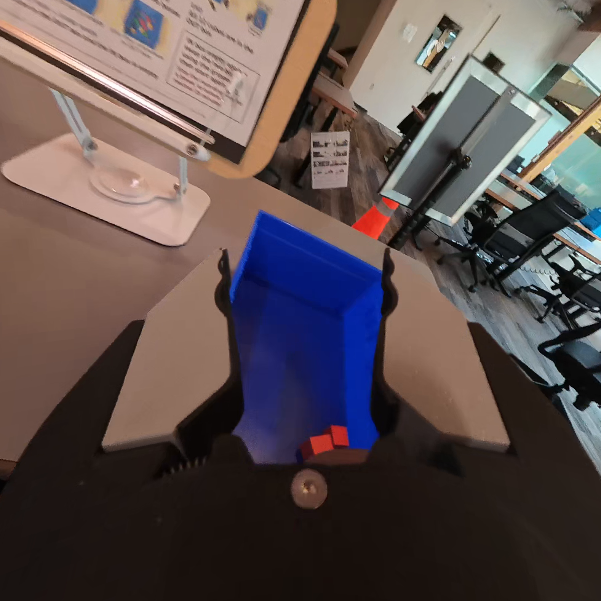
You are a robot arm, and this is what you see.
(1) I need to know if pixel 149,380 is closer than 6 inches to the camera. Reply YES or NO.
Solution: YES
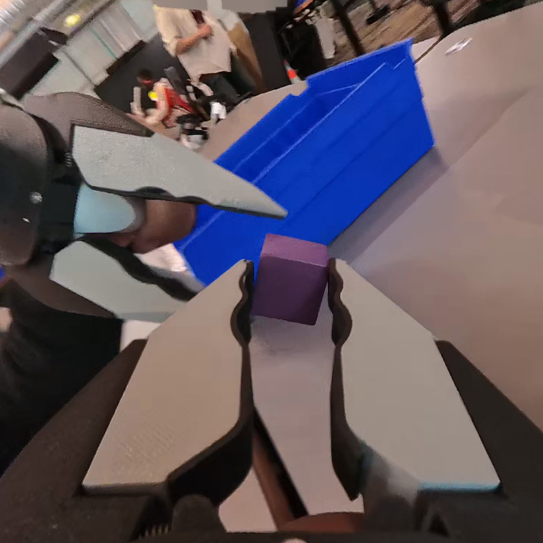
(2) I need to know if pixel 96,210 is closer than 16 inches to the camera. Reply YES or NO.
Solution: YES
